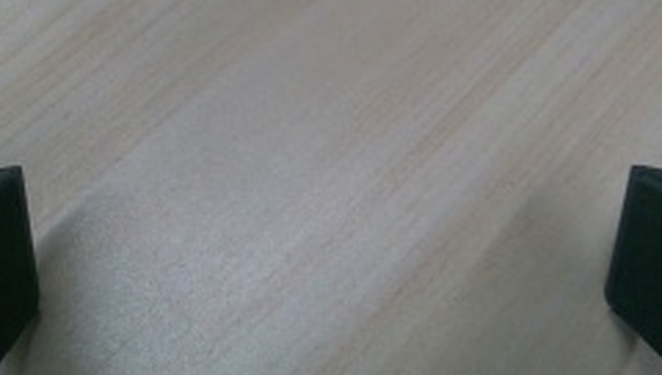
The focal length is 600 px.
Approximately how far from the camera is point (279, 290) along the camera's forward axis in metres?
0.130

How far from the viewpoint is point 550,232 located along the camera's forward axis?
14.0 centimetres

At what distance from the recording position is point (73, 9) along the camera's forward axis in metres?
0.155

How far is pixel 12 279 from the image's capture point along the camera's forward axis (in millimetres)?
91

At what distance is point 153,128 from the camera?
0.143 metres

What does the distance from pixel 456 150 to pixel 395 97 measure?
0.020m

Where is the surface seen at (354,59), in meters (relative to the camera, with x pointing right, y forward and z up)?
(0.006, 0.155, 0.033)

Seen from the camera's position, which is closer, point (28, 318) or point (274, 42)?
point (28, 318)

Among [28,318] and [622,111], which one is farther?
[622,111]

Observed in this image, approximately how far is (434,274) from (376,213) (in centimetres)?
1.8

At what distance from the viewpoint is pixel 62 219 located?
5.22 inches

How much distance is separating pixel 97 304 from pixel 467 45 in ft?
0.363

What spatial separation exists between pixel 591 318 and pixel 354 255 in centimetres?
5.1

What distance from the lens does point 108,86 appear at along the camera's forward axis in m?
0.147

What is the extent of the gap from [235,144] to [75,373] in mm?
61

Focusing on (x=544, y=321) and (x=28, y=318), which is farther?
(x=544, y=321)

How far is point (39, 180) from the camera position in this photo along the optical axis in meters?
0.136

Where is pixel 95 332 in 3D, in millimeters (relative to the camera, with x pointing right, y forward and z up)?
(-49, 122, -30)

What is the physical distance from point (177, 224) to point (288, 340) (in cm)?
3.6

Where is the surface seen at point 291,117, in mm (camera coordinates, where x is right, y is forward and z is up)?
(-10, 147, 17)

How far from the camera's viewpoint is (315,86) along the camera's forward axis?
0.151 meters
